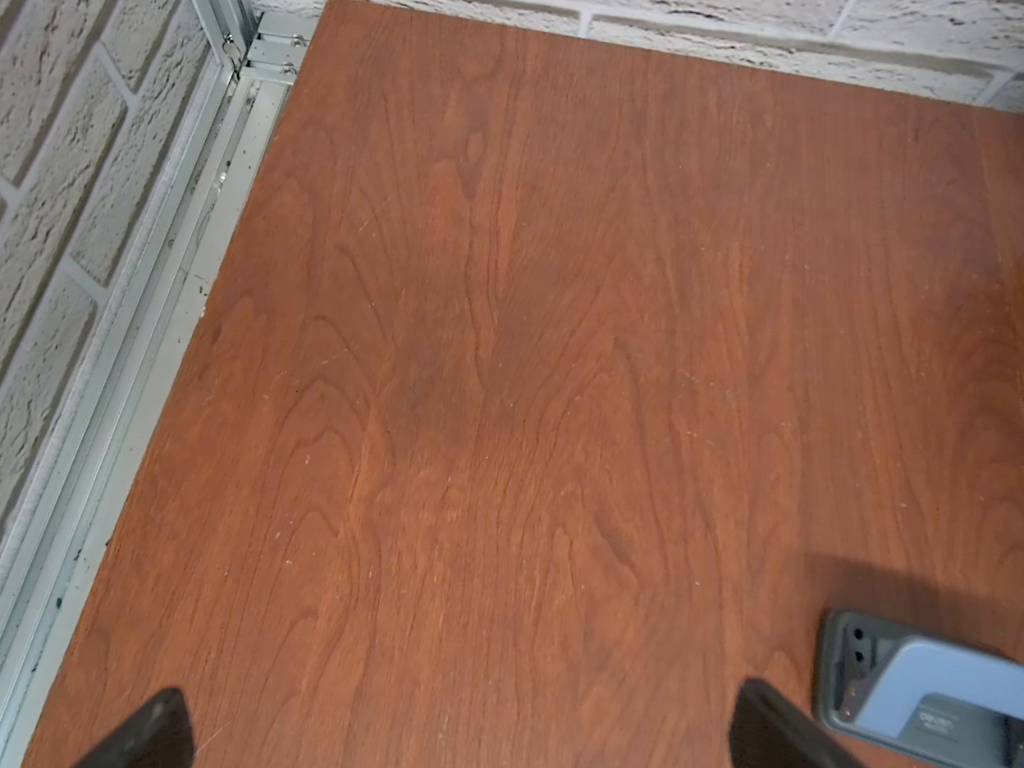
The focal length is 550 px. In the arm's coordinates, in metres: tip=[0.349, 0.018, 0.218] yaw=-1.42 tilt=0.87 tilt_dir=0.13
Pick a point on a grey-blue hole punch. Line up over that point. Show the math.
Grey-blue hole punch: at (914, 692)
Spot straight below the gripper: (462, 661)
Gap right in the picture ≈ 0.206 m
Gap up in the picture ≈ -0.013 m
Picture right, in the arm's axes = (cos(yaw), sin(yaw)) = (cos(-1.42), sin(-1.42)) = (0.150, -0.989)
Picture up, in the arm's axes = (-sin(yaw), cos(yaw)) = (0.989, 0.150)
Move = gap right · picture right + gap up · picture up = 0.206 · (0.150, -0.989) + (-0.013) · (0.989, 0.150) = (0.018, -0.206) m
New position = tip + move = (0.349, 0.018) + (0.018, -0.206) = (0.367, -0.188) m
Distance to move = √(0.018² + (-0.206)²) = 0.207 m
Lined up already (within 0.02 m)? 0.207 ≥ 0.02, so no
